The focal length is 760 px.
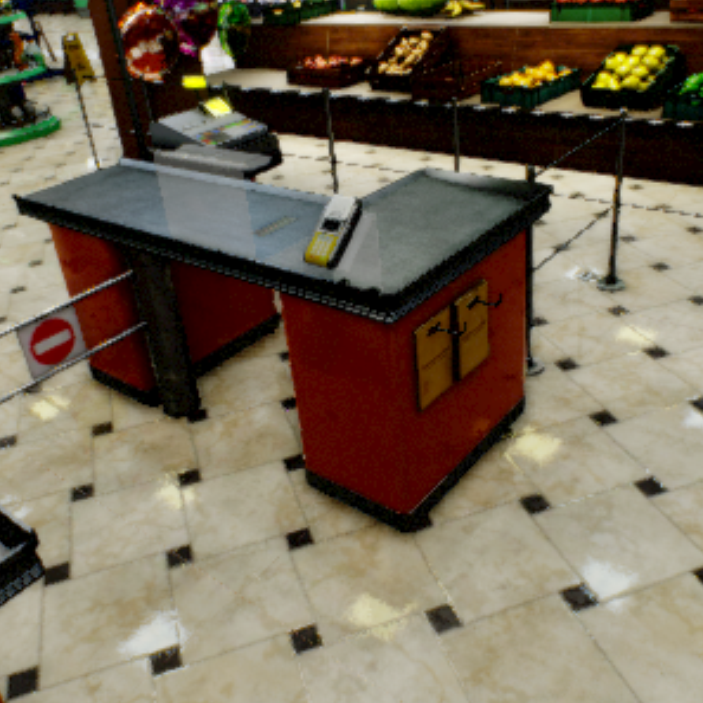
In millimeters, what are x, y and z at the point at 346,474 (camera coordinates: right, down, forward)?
(-17, 446, 2825)

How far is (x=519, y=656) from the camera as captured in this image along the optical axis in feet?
7.63

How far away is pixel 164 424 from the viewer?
3.54 meters

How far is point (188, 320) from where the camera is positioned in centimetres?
364

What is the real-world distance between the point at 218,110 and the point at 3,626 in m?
2.50

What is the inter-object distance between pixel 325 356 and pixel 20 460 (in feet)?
5.50

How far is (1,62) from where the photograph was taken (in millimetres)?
8987

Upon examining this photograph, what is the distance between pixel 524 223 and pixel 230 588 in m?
1.68

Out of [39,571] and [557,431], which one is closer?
[39,571]

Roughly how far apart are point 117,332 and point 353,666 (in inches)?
74.2

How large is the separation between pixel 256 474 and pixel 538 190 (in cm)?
162

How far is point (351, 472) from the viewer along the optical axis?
2.80 meters

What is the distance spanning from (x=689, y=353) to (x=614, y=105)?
2.87 m

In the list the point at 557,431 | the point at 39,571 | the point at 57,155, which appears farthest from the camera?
the point at 57,155

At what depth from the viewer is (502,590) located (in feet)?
8.34

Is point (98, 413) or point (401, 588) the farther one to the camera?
point (98, 413)

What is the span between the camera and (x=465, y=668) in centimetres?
231

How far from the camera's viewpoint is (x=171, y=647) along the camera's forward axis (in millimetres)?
2475

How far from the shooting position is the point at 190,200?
3.26 metres

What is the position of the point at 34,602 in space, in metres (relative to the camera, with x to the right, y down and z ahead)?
(-1.10, 0.87, 2.69)

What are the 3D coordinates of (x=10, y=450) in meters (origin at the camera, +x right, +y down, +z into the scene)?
(-1.55, 0.44, 3.47)

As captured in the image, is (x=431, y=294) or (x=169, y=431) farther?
(x=169, y=431)

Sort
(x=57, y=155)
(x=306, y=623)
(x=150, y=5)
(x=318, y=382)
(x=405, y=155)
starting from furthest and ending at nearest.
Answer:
1. (x=57, y=155)
2. (x=405, y=155)
3. (x=150, y=5)
4. (x=318, y=382)
5. (x=306, y=623)
